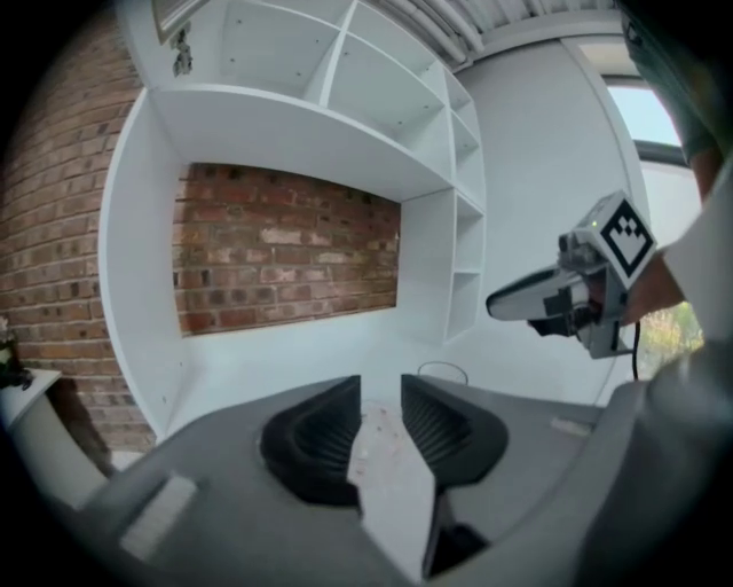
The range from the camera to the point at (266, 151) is 28.6cm.
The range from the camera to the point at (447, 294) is 50.7cm.
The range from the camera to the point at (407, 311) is 64.3cm.
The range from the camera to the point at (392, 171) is 40.1cm.
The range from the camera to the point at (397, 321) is 68.7cm.
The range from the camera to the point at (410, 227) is 60.5cm.
